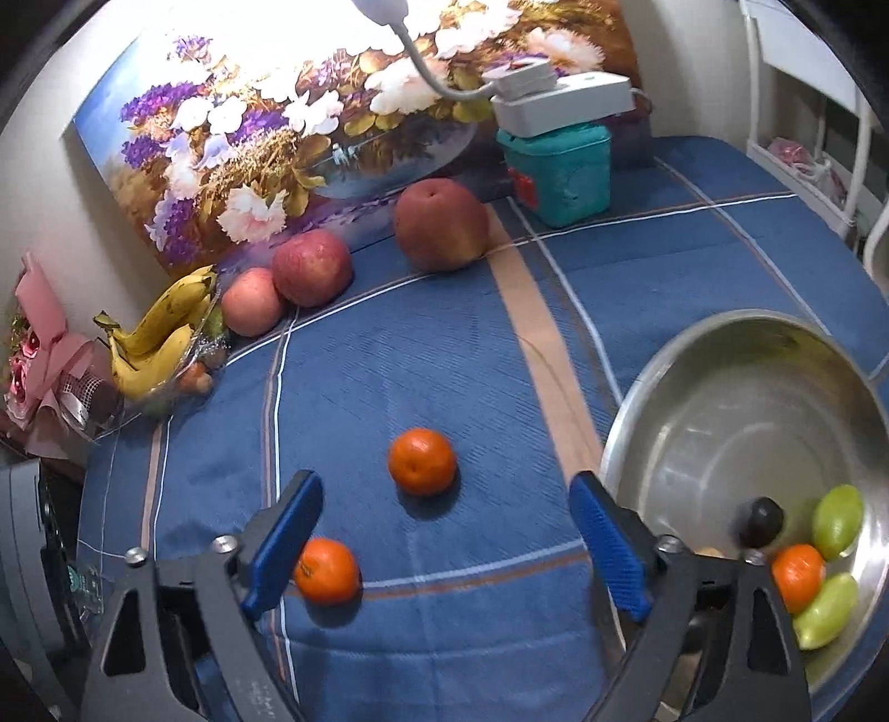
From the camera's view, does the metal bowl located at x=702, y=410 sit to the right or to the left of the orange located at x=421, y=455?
Right
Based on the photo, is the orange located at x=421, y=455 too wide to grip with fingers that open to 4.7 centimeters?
No
